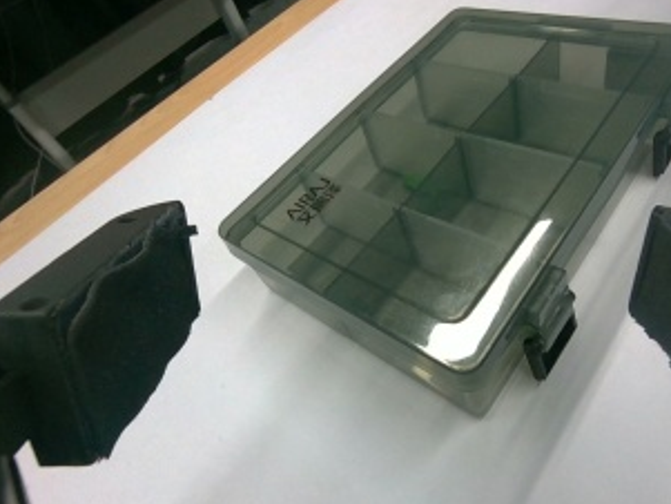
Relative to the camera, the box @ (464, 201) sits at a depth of 23.8 centimeters.
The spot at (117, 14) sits 165.3 centimeters from the camera.
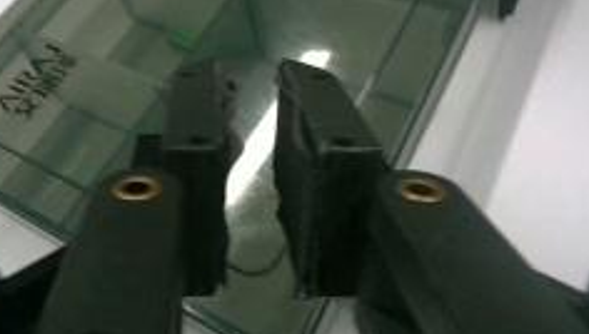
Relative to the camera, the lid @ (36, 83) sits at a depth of 15.0 centimeters.
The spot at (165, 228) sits 6.8 centimeters from the camera.
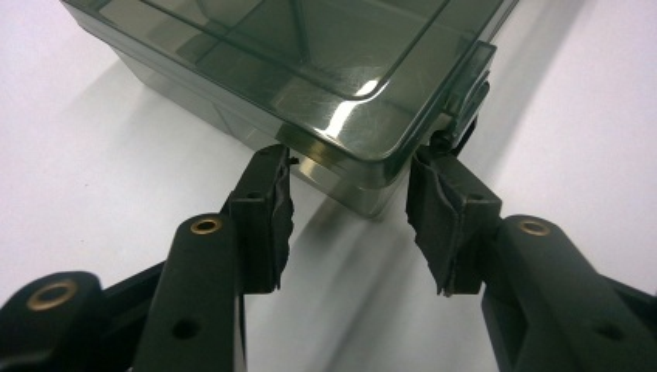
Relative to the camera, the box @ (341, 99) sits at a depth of 8.4 centimeters.
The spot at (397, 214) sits 11.5 centimeters from the camera.
